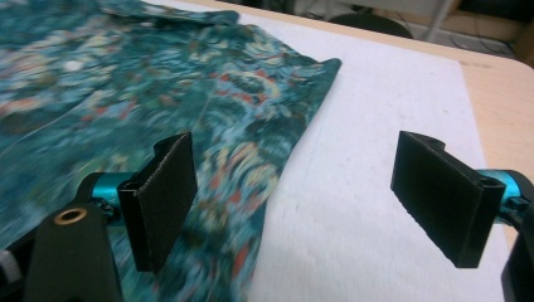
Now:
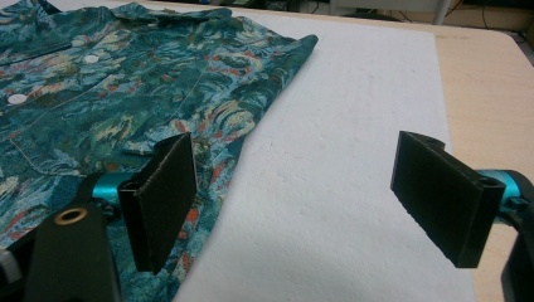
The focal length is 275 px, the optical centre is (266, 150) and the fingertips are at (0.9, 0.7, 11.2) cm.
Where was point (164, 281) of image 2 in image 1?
out of view
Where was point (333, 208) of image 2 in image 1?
out of view
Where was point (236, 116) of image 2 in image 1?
[257, 172]
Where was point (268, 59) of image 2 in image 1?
[286, 85]
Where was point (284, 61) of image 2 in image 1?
[308, 93]
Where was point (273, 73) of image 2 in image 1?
[296, 110]
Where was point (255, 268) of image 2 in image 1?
out of view
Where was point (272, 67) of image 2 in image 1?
[294, 99]
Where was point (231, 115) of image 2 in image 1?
[251, 169]
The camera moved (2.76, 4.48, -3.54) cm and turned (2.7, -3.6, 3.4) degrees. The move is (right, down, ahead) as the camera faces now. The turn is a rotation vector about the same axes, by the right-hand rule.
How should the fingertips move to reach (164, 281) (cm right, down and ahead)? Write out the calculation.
In image 1: out of view, so can't triangulate
Estimated depth ≈ 12.0 cm
Right of the camera = (x − centre x) × depth ÷ focal length = (164 − 266) × 12.0 ÷ 275 = -4.5 cm
Down from the camera = (y − centre y) × depth ÷ focal length = (281 − 150) × 12.0 ÷ 275 = 5.7 cm
From the fingertips = (right, down, depth) − fingertips = (-4.5, 5.7, 12.0) − (0.9, 0.7, 11.2) = (-5.4, 5.0, 0.8) cm
Between the fingers? no
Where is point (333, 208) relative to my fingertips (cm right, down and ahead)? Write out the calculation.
In image 1: out of view, so can't triangulate
Estimated depth ≈ 15.7 cm
Right of the camera = (x − centre x) × depth ÷ focal length = (333 − 266) × 15.7 ÷ 275 = 3.8 cm
Down from the camera = (y − centre y) × depth ÷ focal length = (208 − 150) × 15.7 ÷ 275 = 3.3 cm
From the fingertips = (right, down, depth) − fingertips = (3.8, 3.3, 15.7) − (0.9, 0.7, 11.2) = (2.9, 2.6, 4.5) cm
Between the fingers? no
